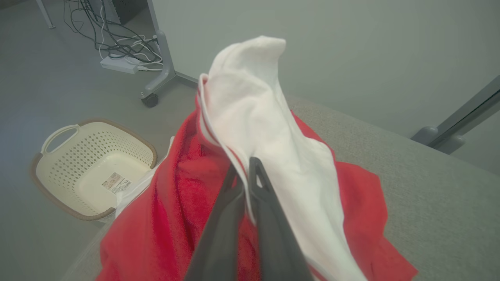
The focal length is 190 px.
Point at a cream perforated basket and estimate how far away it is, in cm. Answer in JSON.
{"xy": [104, 157], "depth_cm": 63.6}
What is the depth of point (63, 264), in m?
0.498
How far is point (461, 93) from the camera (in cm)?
42.4
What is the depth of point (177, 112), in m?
0.812
